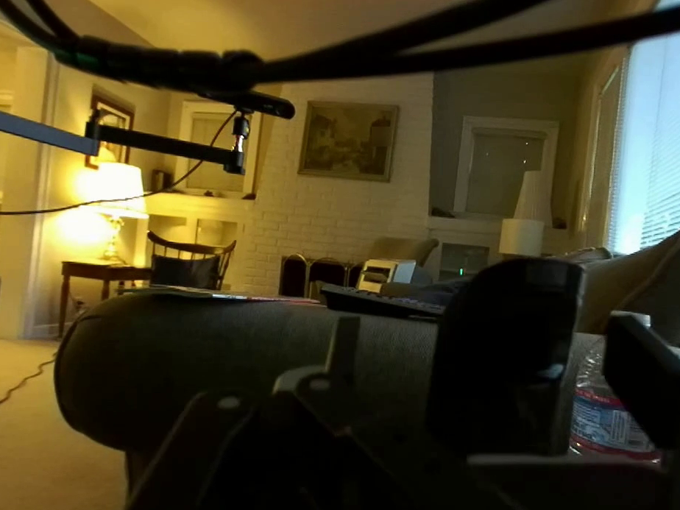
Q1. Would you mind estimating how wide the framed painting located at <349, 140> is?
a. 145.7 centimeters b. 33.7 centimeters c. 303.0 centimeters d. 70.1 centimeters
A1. d. 70.1 centimeters

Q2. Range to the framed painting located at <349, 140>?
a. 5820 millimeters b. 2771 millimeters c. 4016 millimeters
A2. c. 4016 millimeters

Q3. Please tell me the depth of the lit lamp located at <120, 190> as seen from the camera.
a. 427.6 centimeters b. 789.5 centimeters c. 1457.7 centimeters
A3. a. 427.6 centimeters

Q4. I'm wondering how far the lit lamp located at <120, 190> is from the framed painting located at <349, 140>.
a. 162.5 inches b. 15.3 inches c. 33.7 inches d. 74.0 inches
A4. d. 74.0 inches

